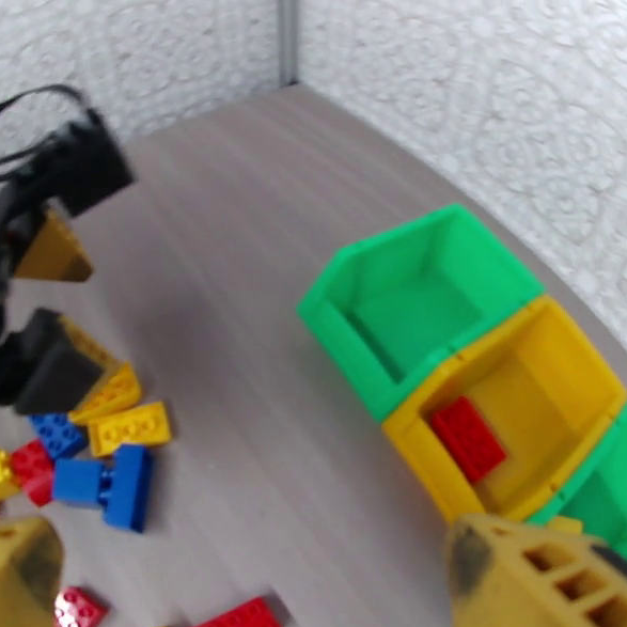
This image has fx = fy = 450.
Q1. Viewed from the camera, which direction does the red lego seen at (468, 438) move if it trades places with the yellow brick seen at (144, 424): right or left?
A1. left

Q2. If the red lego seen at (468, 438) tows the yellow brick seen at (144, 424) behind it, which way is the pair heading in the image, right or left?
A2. right

